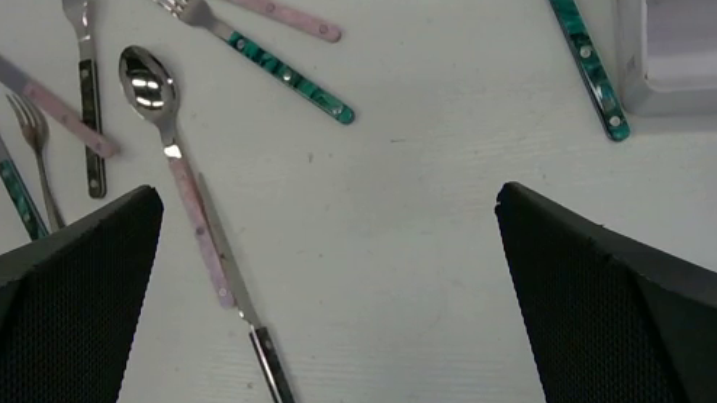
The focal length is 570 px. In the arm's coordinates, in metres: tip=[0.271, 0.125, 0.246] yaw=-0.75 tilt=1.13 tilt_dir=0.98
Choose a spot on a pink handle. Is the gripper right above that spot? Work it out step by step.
Pink handle: pixel (60, 112)
Where the gripper would land: (453, 222)
Offset right in the picture ≈ -0.309 m
Offset up in the picture ≈ 0.092 m
Picture right, in the arm's axes = (cos(yaw), sin(yaw)) = (cos(-0.75), sin(-0.75)) = (0.732, -0.682)
Picture up, in the arm's axes = (-sin(yaw), cos(yaw)) = (0.682, 0.732)
Move = offset right × picture right + offset up × picture up = -0.309 × (0.732, -0.682) + 0.092 × (0.682, 0.732) = (-0.163, 0.278) m
Goal = tip + move = (0.271, 0.125) + (-0.163, 0.278) = (0.108, 0.403) m
Distance to move = √((-0.163)² + 0.278²) = 0.322 m
Lined up (within 0.02 m)? 0.322 ≥ 0.02, so no
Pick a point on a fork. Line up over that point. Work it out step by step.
Fork: pixel (186, 6)
Where the gripper would land: (453, 222)
Offset right in the picture ≈ -0.203 m
Offset up in the picture ≈ 0.174 m
Picture right, in the arm's axes = (cos(yaw), sin(yaw)) = (cos(-0.75), sin(-0.75)) = (0.732, -0.682)
Picture up, in the arm's axes = (-sin(yaw), cos(yaw)) = (0.682, 0.732)
Move = offset right × picture right + offset up × picture up = -0.203 × (0.732, -0.682) + 0.174 × (0.682, 0.732) = (-0.030, 0.266) m
Goal = tip + move = (0.271, 0.125) + (-0.030, 0.266) = (0.241, 0.391) m
Distance to move = √((-0.030)² + 0.266²) = 0.268 m
Already lined up (within 0.02 m)? 0.268 ≥ 0.02, so no
